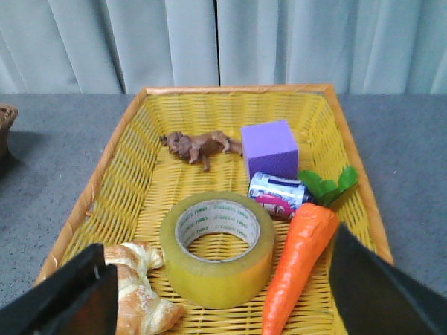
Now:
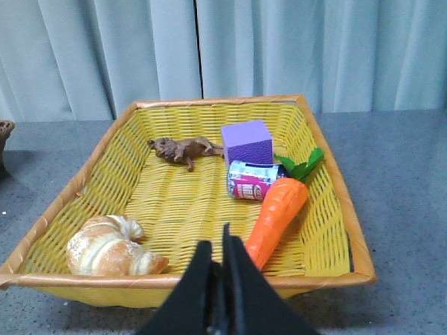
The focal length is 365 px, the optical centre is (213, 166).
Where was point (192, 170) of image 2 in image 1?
[208, 171]
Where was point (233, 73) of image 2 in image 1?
[254, 48]
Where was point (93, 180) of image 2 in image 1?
[103, 191]
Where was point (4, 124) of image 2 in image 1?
[6, 111]
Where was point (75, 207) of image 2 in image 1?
[86, 231]
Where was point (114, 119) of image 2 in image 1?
[123, 92]
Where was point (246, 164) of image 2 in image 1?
[269, 180]
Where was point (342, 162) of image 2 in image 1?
[371, 164]
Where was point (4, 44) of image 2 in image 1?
[1, 10]
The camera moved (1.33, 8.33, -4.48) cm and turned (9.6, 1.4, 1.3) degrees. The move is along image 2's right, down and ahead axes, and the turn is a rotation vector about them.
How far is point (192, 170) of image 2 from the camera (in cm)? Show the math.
Same point in image 1: (208, 171)
Lens distortion: small
Corrected for the turn = (208, 171) rotated by (-9.6, -1.4, -1.3) degrees = (200, 233)
Disparity in y = 233 - 170 = 63 px
Pixels from centre = 233 - 166 = 67 px
Depth = (focal length * move down - pixels from centre * move ahead) / disparity = (365 * 8.33 - 67 * (-4.48)) / 63 = (3040.45 - (-300.16)) / 63 = 3340.61 / 63 = 53.0 cm
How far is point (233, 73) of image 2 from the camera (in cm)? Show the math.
Same point in image 1: (254, 48)
Lens distortion: small
Corrected for the turn = (254, 48) rotated by (-9.6, -1.4, -1.3) degrees = (242, 112)
Disparity in y = 112 - 73 = 39 px
Pixels from centre = 112 - 166 = -54 px
Depth = (focal length * move down - pixels from centre * move ahead) / disparity = (365 * 8.33 - (-54) * (-4.48)) / 39 = (3040.45 - 241.92) / 39 = 2798.53 / 39 = 71.8 cm
